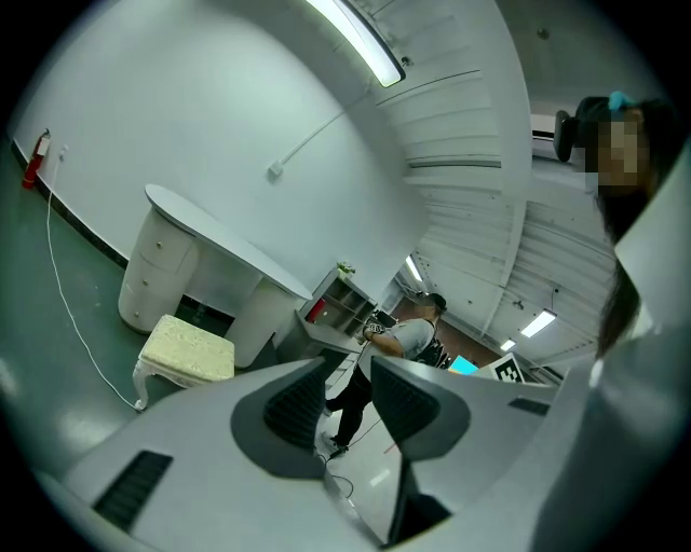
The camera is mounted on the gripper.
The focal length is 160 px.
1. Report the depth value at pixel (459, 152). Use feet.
3.7 feet.
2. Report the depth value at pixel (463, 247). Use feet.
7.0 feet.
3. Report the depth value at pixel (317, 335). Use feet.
4.8 feet.
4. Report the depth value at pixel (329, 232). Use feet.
4.9 feet.
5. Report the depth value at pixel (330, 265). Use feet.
5.4 feet.
